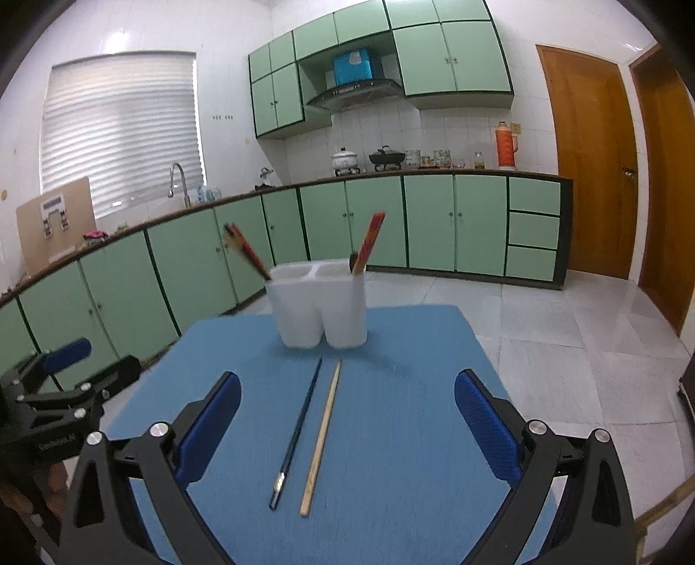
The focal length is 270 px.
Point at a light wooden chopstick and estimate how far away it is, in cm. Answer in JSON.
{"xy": [315, 466], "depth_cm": 22.4}
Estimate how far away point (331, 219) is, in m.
2.138
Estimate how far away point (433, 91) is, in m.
1.362
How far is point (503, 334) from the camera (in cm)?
115.7
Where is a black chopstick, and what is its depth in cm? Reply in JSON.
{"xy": [302, 414], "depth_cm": 29.4}
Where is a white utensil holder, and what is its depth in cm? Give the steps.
Location: (315, 297)
Endpoints: (272, 308), (365, 302)
Size in the image = √((365 − 272)² + (308 − 302)²) = 93 px
True size ≈ 14.0 cm
Depth = focal length × true size / size in the image = 270 × 14.0 / 93 = 40.6 cm
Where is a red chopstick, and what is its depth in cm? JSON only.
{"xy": [372, 232], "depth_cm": 30.6}
